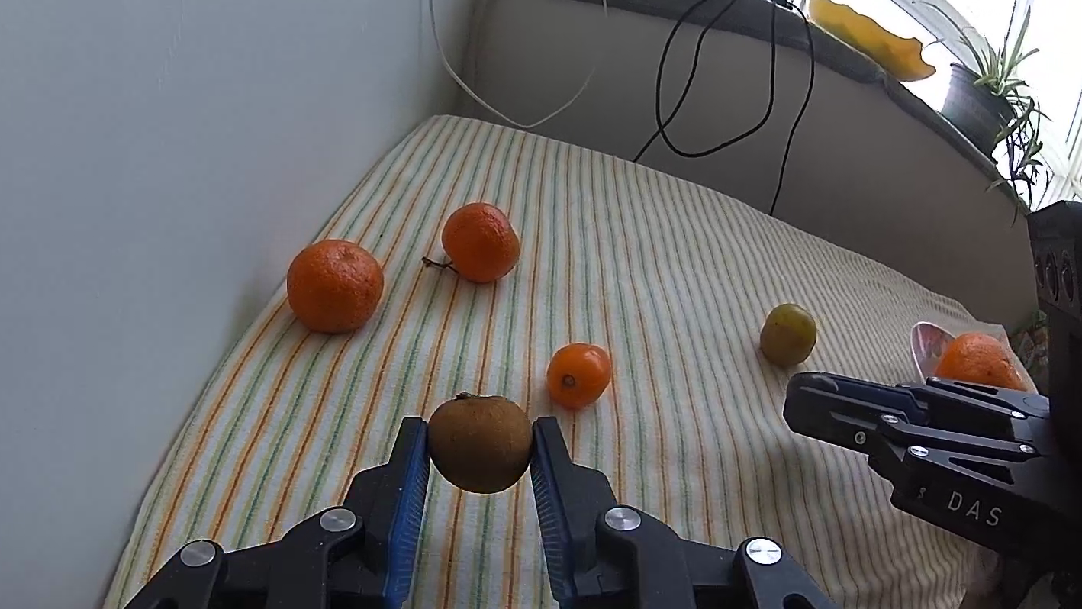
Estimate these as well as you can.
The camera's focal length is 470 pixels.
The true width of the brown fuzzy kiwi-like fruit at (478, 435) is 2.5 centimeters.
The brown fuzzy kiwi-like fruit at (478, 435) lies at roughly 10.8 centimeters from the camera.
